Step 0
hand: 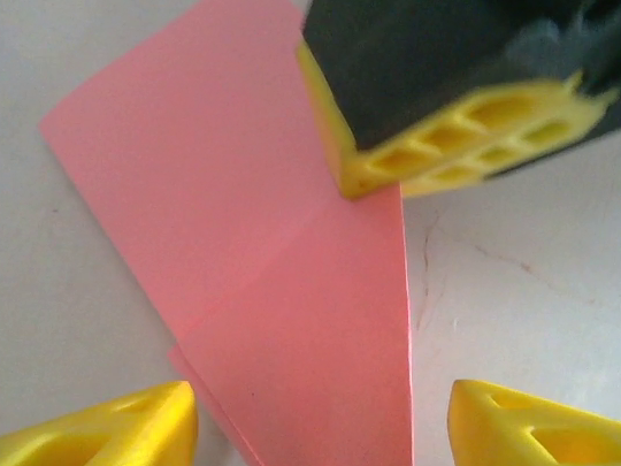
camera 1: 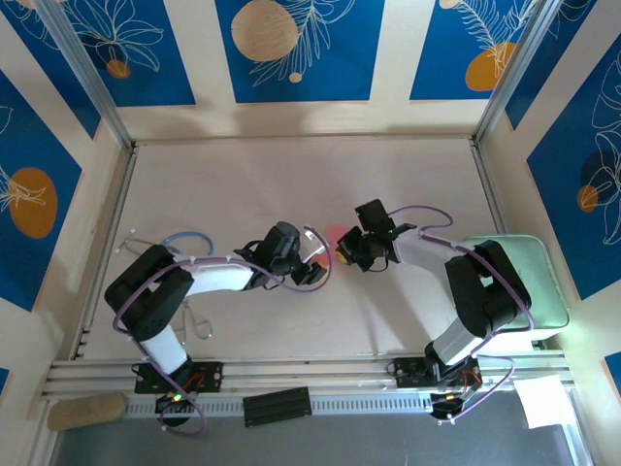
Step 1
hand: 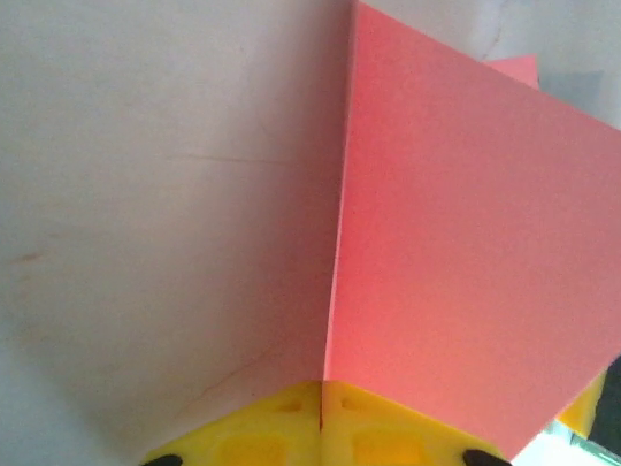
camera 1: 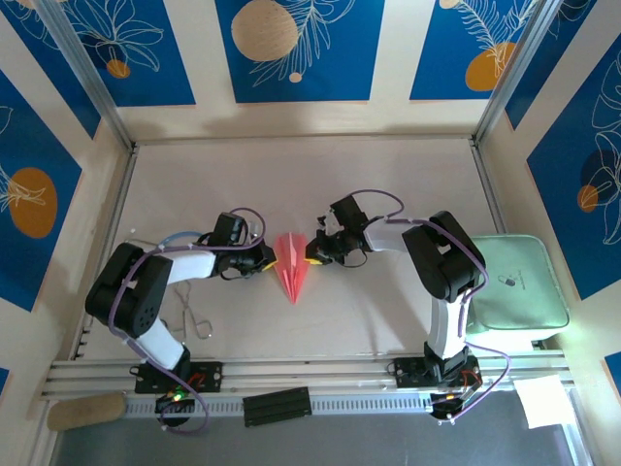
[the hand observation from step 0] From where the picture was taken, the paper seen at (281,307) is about 5.7 inches away.
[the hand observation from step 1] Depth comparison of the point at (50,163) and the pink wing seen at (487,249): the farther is the pink wing seen at (487,249).
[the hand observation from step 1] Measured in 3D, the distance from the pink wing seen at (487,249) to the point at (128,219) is 2.6 inches.
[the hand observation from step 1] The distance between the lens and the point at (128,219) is 2.9 inches.
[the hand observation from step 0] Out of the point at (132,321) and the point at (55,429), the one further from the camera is the point at (132,321).
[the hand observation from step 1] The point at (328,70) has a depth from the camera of 3.8 inches.
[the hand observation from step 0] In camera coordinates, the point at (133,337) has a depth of 5.6 inches.
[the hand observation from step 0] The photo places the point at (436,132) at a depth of 3.3 inches.
